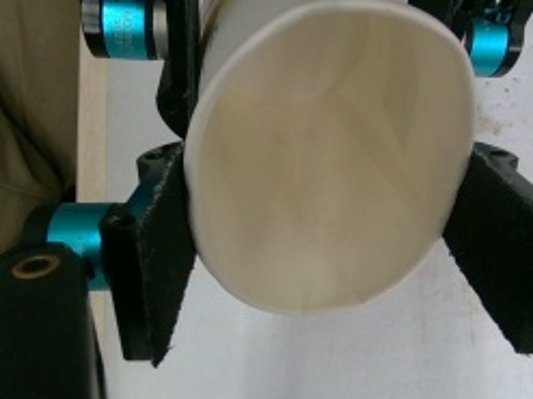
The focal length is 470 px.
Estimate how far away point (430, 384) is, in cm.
21.1
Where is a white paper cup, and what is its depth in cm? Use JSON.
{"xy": [339, 236], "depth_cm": 11.5}
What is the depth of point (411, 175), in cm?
10.7
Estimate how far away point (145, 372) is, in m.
0.20
